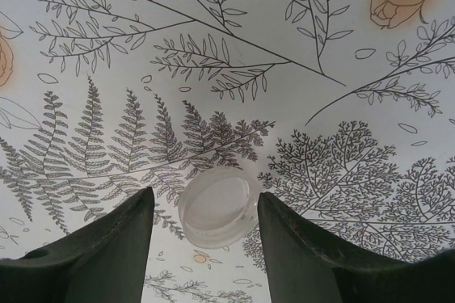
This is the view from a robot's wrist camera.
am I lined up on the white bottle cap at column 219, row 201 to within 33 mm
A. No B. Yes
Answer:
B
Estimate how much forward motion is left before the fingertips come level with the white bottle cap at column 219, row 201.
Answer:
0.008 m
